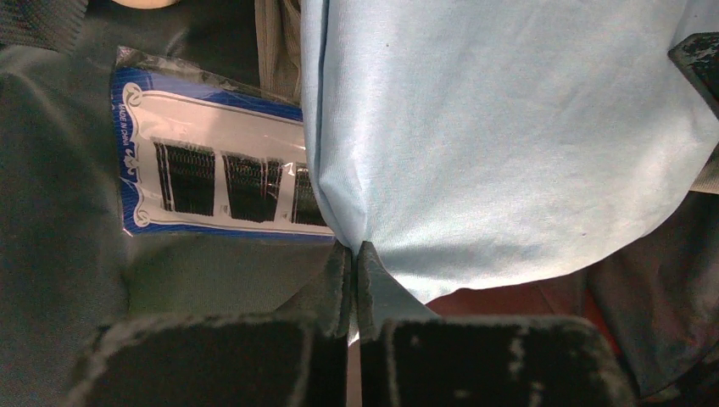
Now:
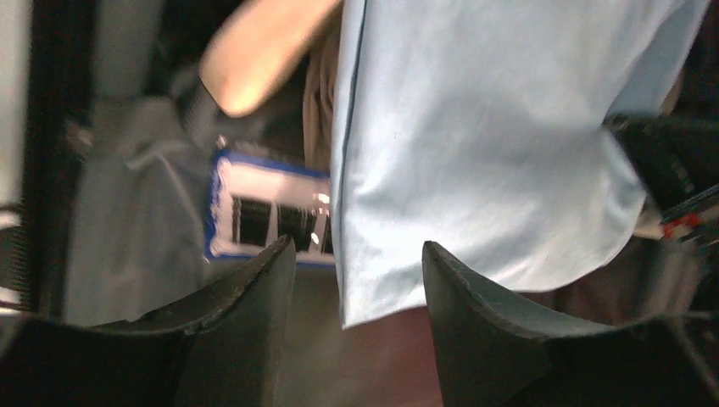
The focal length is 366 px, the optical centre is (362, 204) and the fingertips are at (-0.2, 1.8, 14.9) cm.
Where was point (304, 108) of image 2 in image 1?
[257, 7]
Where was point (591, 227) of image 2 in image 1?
[644, 191]
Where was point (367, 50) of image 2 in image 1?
out of view
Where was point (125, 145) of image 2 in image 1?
out of view
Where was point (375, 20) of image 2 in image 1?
out of view
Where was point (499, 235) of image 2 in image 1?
[524, 206]
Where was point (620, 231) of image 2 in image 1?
[675, 191]
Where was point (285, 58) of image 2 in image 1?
out of view
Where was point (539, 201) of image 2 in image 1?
[583, 156]
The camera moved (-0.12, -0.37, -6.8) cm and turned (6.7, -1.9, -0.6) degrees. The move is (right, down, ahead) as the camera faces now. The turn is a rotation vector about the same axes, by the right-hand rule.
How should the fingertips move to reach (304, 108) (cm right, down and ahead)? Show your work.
Same point in image 1: (257, 7)
Lens distortion: small
Corrected for the turn = (257, 7) rotated by (-6.7, 1.9, 0.6) degrees = (277, 60)
Disparity in y = 60 - 108 = -48 px
Pixels from centre = 60 - 204 = -144 px
Depth = (focal length * move down - pixels from centre * move ahead) / disparity = (366 * (-0.37) - (-144) * (-6.8)) / (-48) = (-135.42 - 979.2) / (-48) = -1114.62 / (-48) = 23.2 cm
Right of the camera = (x - centre x) * depth / focal length = (304 - 362) * 23.2 / 366 = -3.7 cm
Down from the camera = (y - centre y) * depth / focal length = (108 - 204) * 23.2 / 366 = -6.1 cm
Offset = (right, down, depth) - fingertips = (-3.7, -6.1, 23.2) - (-0.2, 1.8, 14.9) = (-3.5, -7.9, 8.3) cm
Between the fingers? no
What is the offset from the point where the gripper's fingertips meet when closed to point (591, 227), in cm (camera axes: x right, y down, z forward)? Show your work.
Same point in image 1: (644, 191)
Lens distortion: small
Corrected for the turn = (644, 191) rotated by (-6.7, 1.9, 0.6) degrees = (665, 237)
Disparity in x = 665 - 591 = 74 px
Pixels from centre = 665 - 362 = 303 px
Depth = (focal length * move right - pixels from centre * move ahead) / disparity = (366 * (-0.12) - 303 * (-6.8)) / 74 = (-43.92 - (-2060.4)) / 74 = 2016.48 / 74 = 27.2 cm
Right of the camera ≈ 17.2 cm
Down from the camera ≈ 1.8 cm
Offset = (right, down, depth) - fingertips = (17.2, 1.8, 27.2) - (-0.2, 1.8, 14.9) = (17.4, 0.0, 12.3) cm
Between the fingers? no
